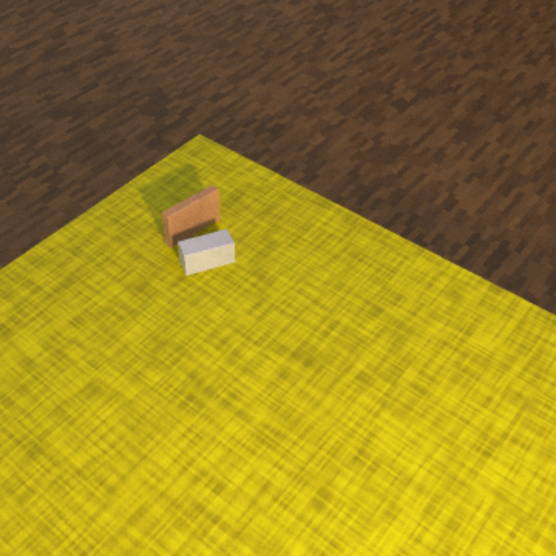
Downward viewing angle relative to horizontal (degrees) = 47°
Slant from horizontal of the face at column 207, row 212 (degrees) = 90°
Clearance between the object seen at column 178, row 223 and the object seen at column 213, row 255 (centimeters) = 2.5 cm
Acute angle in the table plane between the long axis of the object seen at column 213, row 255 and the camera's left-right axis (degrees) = 23°
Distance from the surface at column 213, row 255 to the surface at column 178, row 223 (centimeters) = 6.4 cm
